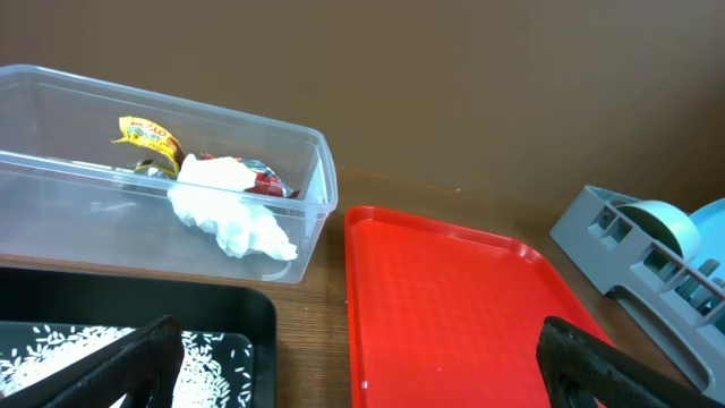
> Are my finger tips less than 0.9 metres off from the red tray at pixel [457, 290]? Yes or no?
Yes.
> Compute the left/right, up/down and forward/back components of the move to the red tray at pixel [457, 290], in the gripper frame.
Right 0.107 metres, down 0.201 metres, forward 0.264 metres.
